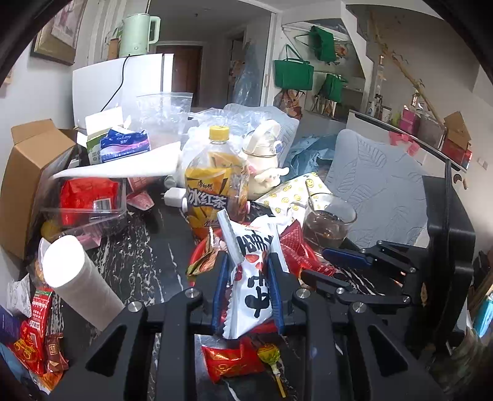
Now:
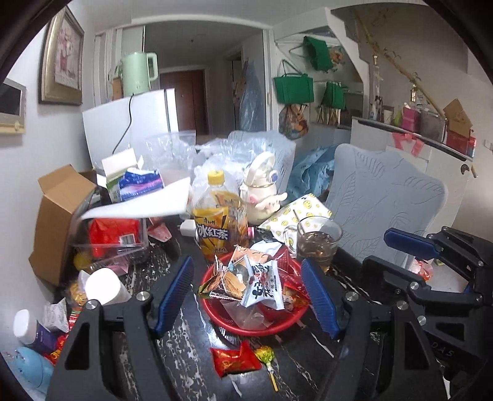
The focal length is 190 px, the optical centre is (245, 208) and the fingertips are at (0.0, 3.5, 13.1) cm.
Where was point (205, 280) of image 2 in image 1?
[195, 258]
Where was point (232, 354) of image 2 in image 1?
[231, 356]
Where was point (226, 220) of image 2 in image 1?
[226, 184]
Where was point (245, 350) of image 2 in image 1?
[246, 350]
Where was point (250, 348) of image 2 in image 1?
[251, 346]
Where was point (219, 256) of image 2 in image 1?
[214, 229]
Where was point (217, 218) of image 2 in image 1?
[215, 181]
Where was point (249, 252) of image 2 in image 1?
[250, 227]
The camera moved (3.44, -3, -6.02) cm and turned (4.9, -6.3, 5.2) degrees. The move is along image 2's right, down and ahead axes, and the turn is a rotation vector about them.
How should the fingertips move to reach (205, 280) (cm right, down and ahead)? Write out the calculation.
Same point in image 1: (195, 258)
Lens distortion: too large to triangulate
Estimated depth ≈ 29.5 cm
Right of the camera ≈ -6.7 cm
Down from the camera ≈ 11.9 cm
From the fingertips = (right, down, depth) - fingertips = (-6.7, 11.9, 29.5) - (0.0, 3.5, 13.1) = (-6.7, 8.4, 16.4) cm
Would closing now pinch that exact spot? no
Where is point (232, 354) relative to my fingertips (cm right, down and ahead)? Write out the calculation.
Same point in image 1: (231, 356)
Lens distortion: too large to triangulate
Estimated depth ≈ 20.5 cm
Right of the camera ≈ -1.8 cm
Down from the camera ≈ 20.2 cm
From the fingertips = (right, down, depth) - fingertips = (-1.8, 20.2, 20.5) - (0.0, 3.5, 13.1) = (-1.8, 16.7, 7.4) cm
Would closing now pinch that exact spot? no
